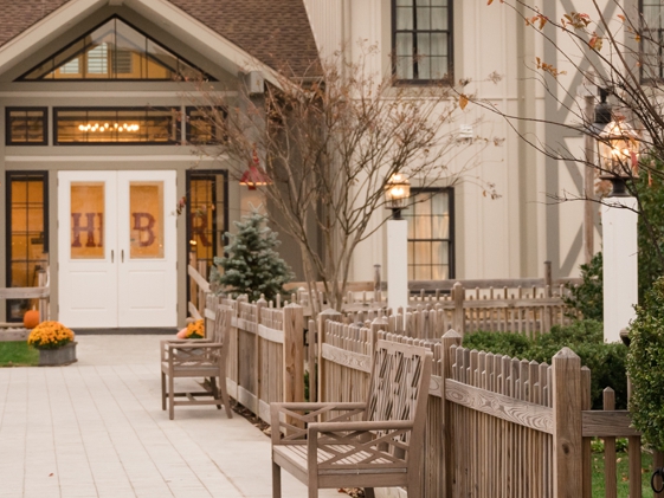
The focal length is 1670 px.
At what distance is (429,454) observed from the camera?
372 inches

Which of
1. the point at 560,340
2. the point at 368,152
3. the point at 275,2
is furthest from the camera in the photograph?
the point at 275,2

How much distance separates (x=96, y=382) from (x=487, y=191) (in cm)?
782

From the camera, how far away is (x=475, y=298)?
71.8 feet

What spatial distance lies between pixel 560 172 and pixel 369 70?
3327 millimetres

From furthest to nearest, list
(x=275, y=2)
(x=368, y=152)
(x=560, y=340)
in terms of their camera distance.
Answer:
(x=275, y=2) > (x=368, y=152) > (x=560, y=340)

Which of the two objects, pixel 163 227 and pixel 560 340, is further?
pixel 163 227

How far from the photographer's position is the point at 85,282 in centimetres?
2690

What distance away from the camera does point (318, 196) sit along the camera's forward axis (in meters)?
23.4

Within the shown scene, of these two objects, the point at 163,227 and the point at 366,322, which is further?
the point at 163,227

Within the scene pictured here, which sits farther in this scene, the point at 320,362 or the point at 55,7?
the point at 55,7

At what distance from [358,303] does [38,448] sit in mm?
7855

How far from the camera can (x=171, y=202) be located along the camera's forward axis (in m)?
26.7

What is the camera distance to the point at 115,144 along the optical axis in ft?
87.1

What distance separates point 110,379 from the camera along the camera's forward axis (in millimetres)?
20899

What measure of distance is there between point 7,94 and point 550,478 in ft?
65.5

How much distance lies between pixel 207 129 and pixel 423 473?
17.4 metres

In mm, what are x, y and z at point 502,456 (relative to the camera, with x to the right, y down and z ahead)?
(812, 988, 8123)

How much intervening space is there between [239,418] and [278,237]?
7.83 meters

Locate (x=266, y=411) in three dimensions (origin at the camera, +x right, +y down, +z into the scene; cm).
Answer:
(-61, 150, 1560)

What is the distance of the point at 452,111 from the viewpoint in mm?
25152

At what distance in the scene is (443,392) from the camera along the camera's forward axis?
29.9ft

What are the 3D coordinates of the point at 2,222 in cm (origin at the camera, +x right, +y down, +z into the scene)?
(-520, -41, 2616)
